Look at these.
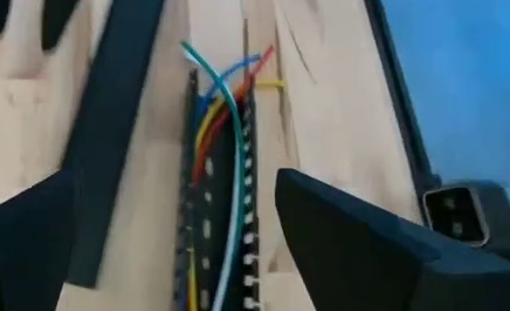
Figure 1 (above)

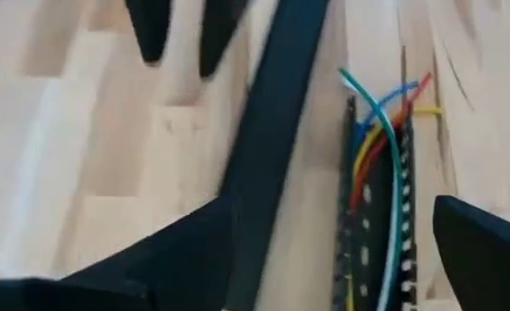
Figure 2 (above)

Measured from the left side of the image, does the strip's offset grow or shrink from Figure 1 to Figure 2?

grow

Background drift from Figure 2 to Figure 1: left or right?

left

